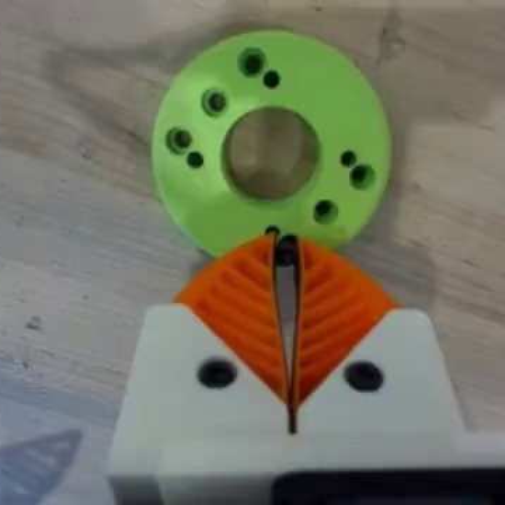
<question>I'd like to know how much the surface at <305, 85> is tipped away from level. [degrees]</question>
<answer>2°.</answer>
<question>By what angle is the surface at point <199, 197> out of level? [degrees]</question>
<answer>49°.</answer>
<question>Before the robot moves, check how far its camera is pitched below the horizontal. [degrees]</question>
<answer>73°.</answer>
